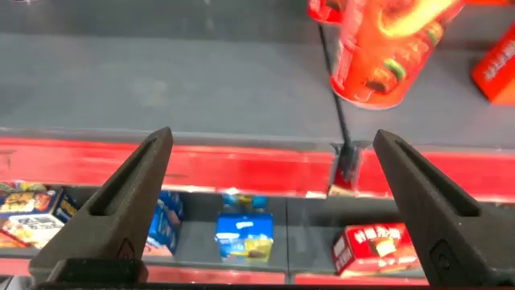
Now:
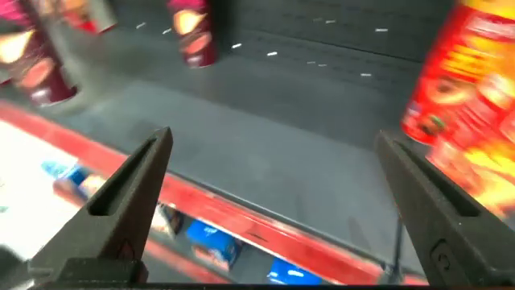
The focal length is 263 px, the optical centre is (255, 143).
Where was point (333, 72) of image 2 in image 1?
out of view
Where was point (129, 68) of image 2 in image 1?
out of view
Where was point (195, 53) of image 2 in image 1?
out of view
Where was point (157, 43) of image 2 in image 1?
out of view
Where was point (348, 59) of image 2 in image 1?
out of view
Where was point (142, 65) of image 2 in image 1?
out of view
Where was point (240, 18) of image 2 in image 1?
out of view
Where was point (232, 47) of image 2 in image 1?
out of view
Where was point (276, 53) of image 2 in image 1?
out of view
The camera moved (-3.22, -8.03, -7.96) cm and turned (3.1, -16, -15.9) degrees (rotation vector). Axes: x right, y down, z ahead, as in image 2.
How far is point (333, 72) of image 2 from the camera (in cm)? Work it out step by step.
Match in image 1: out of view, so can't triangulate
Depth ≈ 45.9 cm
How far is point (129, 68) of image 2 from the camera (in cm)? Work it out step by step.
Match in image 1: out of view, so can't triangulate
Depth ≈ 48.9 cm
